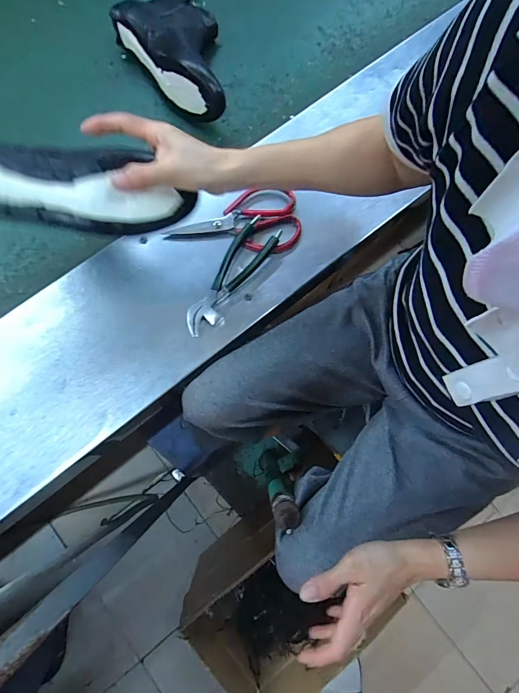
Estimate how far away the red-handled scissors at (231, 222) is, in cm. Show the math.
Opposite edges: (162, 234), (300, 238)
Real size across the view ≈ 20.6 cm
Size in pixels = √((300 − 162)² + (238 − 234)²) = 138 px
Focal length ≈ 350 px
Distance from the camera = focal length × real size / size in pixels = 350 × 20.6 / 138 = 52.2 cm
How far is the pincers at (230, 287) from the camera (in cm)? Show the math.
Opposite edges: (277, 231), (196, 337)
Real size across the view ≈ 19.3 cm
Size in pixels = √((277 − 196)² + (337 − 231)²) = 133 px
Distance from the camera = focal length × real size / size in pixels = 350 × 19.3 / 133 = 50.8 cm
